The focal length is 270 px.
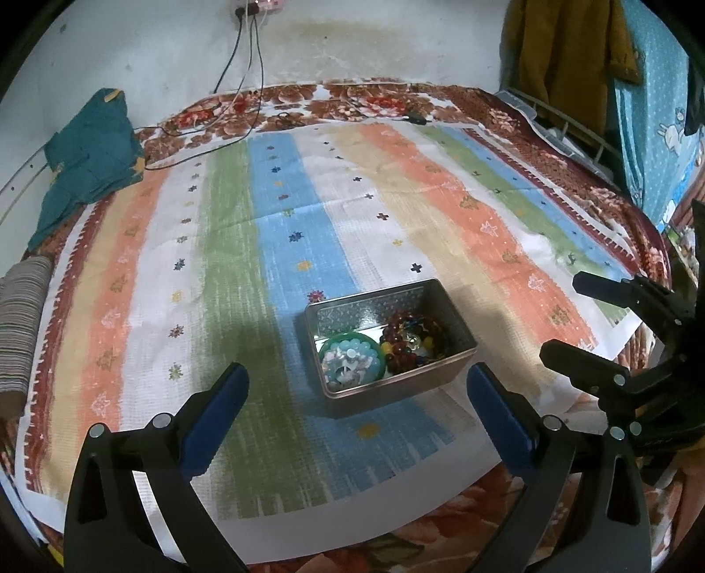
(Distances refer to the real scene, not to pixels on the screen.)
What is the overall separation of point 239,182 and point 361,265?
13.07 inches

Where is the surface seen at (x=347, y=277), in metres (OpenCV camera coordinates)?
(-0.013, -0.018, 0.357)

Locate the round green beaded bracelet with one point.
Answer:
(351, 362)

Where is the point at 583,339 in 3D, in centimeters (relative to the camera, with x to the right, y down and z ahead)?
(34.2, 7.4, 29.9)

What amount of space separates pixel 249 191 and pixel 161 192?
0.234 metres

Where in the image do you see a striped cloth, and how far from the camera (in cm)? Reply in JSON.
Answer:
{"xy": [309, 212], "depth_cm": 43.2}

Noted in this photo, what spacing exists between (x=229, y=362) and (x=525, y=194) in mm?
711

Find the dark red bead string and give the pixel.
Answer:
[403, 342]

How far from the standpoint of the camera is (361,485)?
0.612 ft

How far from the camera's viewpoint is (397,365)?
280 mm

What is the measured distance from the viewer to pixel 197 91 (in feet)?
2.180

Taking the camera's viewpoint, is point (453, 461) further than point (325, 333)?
No

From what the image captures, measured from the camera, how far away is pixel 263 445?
21.2 centimetres

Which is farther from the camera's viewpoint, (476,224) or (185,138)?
(185,138)

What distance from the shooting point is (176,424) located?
0.205ft

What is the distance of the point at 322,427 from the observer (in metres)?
0.228

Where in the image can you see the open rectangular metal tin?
[434, 359]

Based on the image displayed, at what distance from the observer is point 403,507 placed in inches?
6.49

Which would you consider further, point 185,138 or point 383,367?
point 185,138

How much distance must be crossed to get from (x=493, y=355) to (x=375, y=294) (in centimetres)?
15.9

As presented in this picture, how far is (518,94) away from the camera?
2.940 feet
